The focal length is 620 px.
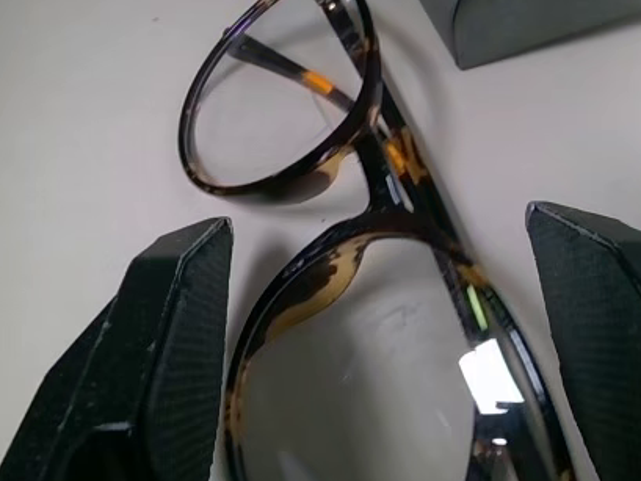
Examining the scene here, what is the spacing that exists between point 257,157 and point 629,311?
3.12 inches

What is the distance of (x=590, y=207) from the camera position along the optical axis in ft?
0.38

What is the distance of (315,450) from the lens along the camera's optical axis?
0.10 meters

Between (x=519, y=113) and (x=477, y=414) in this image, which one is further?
(x=519, y=113)

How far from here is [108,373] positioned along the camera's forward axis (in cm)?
6.4

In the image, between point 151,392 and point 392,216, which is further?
point 392,216

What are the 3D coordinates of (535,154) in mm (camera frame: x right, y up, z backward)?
(43, 17, -123)

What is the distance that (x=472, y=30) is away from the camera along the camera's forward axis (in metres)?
0.13

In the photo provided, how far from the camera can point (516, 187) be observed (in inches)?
4.69

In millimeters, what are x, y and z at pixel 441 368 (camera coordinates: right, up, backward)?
(20, -21, -104)

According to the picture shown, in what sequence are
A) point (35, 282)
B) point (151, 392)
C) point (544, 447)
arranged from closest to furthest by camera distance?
point (151, 392) < point (544, 447) < point (35, 282)

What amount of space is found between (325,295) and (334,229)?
12 millimetres

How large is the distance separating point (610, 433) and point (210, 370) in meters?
0.05

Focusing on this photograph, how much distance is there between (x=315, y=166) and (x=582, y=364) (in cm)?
5.7

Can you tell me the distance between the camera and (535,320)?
0.10 m

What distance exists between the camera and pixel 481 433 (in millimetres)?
96

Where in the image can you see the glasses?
(342, 232)

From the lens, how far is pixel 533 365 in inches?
3.87
